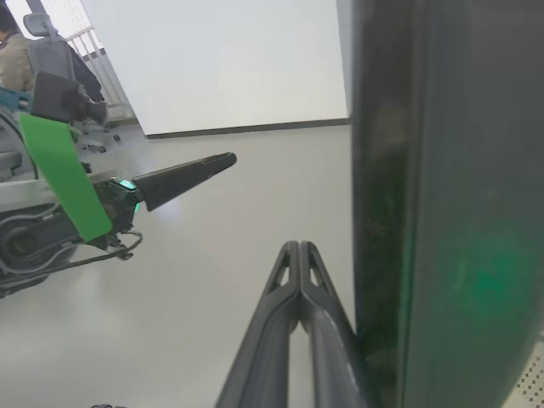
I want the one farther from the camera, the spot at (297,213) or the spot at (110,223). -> the spot at (297,213)
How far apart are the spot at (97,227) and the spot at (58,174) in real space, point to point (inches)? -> 1.9 in
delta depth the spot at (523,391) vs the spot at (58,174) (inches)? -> 6.3 in
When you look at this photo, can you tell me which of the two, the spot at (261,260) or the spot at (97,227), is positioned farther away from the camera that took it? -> the spot at (261,260)
